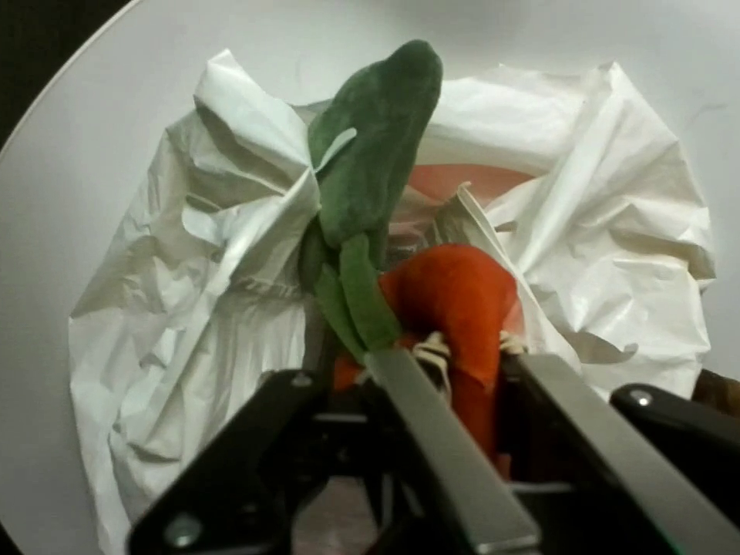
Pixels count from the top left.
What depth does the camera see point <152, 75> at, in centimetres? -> 29.6 centimetres
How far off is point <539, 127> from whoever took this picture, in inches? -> 11.2 inches
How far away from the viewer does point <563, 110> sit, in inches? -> 11.3 inches
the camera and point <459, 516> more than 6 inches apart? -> no
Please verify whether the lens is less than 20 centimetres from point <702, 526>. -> yes
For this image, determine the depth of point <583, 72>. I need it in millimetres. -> 283 millimetres
